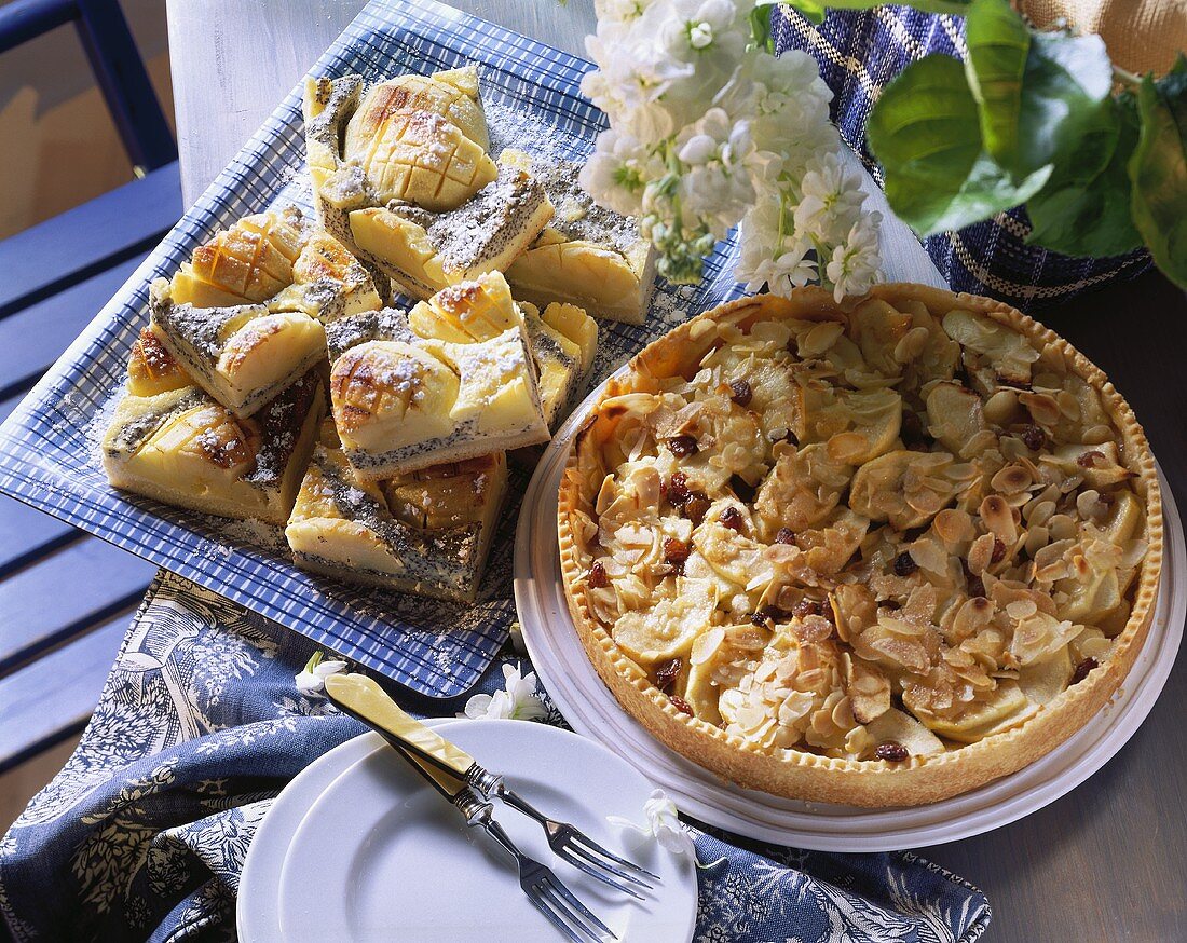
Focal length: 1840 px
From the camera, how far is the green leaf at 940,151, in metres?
approximately 0.791 m
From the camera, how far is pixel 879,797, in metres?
approximately 0.950 m
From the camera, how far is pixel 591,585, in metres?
approximately 1.015 m
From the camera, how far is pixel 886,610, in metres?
approximately 0.989 m
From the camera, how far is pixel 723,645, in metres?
approximately 0.985 m
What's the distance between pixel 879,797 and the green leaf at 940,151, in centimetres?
approximately 34.5 cm
